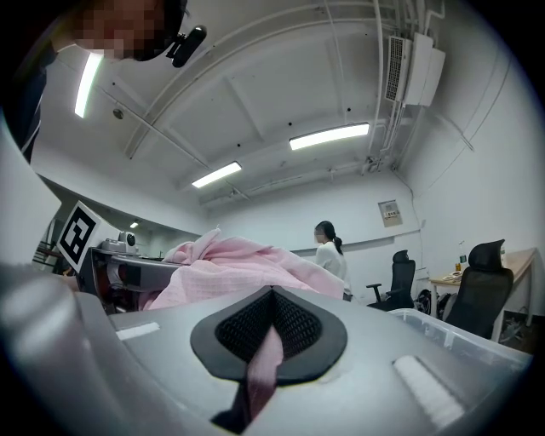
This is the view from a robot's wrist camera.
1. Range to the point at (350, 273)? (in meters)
2.22
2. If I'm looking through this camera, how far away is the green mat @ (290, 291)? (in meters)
Can't see any green mat.
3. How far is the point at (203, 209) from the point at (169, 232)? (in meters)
2.75
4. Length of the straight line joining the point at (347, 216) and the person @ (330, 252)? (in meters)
1.76
